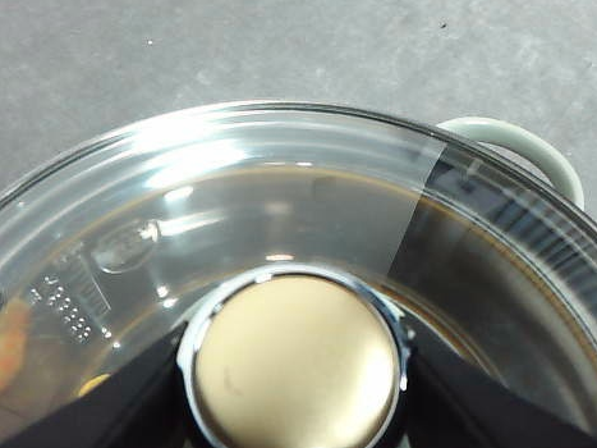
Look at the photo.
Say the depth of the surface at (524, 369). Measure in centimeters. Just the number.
21.4
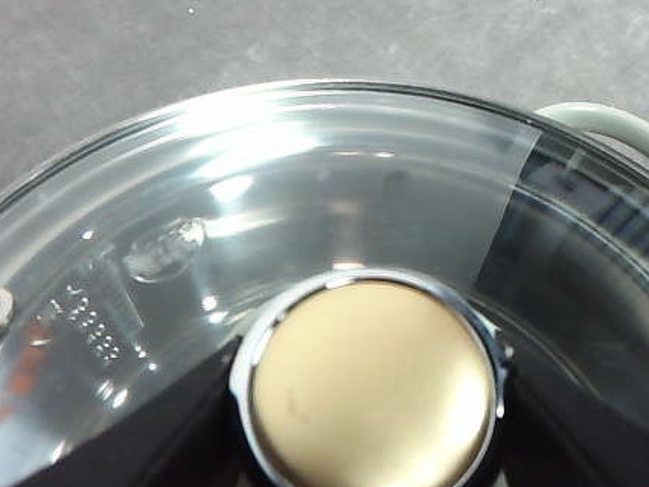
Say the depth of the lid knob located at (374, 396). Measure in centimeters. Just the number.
10.7
